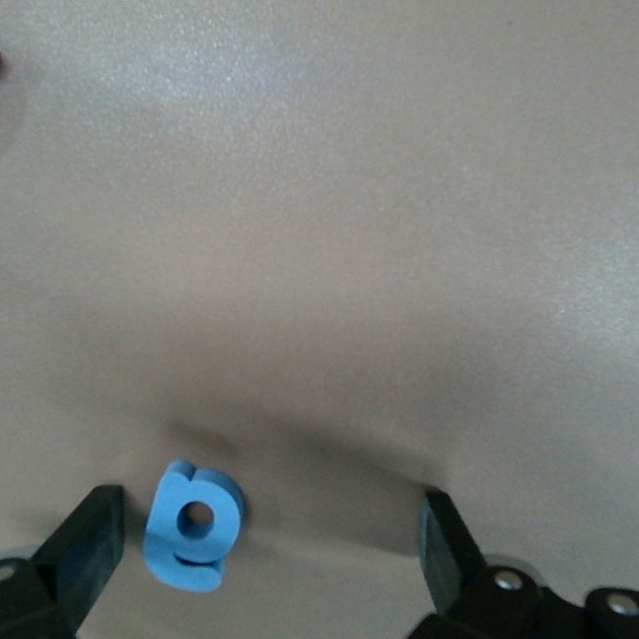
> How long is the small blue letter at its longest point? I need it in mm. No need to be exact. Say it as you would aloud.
thirty-four millimetres
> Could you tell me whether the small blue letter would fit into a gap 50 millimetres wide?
yes
